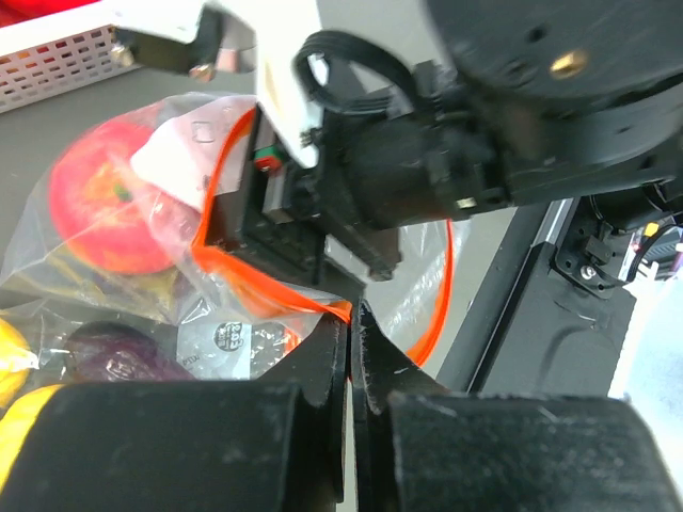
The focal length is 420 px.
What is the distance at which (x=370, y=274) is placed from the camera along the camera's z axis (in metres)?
0.20

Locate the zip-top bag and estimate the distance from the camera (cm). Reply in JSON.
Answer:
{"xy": [160, 160], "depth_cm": 17.5}

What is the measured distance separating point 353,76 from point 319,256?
7.9 cm

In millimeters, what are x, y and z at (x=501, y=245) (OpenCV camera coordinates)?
(147, -10, 398)

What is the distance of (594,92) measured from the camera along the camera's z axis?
0.06 m

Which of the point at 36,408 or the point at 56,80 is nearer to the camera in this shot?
the point at 36,408

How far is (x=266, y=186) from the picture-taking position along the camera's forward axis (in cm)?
14.4

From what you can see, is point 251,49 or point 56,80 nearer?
point 251,49

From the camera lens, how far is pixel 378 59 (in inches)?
4.63

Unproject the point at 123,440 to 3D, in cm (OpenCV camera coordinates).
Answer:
(-1.7, 1.4, 3.2)

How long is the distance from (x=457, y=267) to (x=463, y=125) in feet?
0.84

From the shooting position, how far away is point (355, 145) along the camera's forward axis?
15.5 centimetres

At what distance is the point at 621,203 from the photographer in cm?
38.8

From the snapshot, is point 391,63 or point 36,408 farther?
point 36,408

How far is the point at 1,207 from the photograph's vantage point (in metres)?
0.29

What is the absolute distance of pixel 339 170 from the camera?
6.11 inches

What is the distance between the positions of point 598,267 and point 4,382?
1.550 feet

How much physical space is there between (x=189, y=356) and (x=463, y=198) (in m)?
0.24
